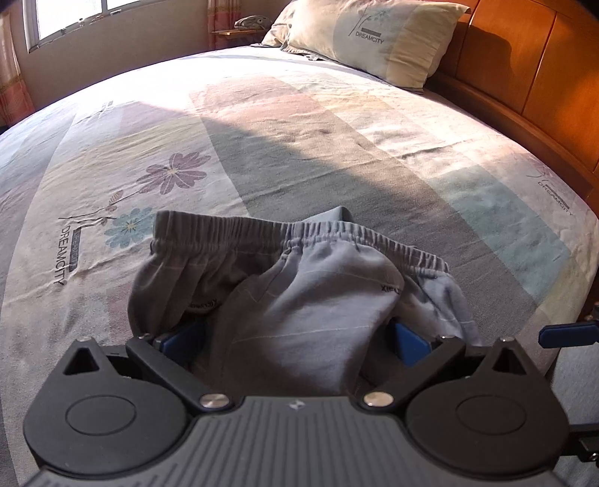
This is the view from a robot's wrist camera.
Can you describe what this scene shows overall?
A gripper is positioned over a bed in a bedroom, with a piece of clothing with a gathered waistband lying just beyond it. The bed has a patterned cover, and there is a pillow near the headboard. A window and some curtains can be seen in the background.
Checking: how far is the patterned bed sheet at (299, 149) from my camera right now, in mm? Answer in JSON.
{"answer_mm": 392}
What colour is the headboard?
Orange-brown
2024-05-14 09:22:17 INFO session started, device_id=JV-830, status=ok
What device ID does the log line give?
The device ID is JV-830.
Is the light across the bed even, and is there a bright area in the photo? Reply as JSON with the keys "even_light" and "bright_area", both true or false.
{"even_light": false, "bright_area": true}
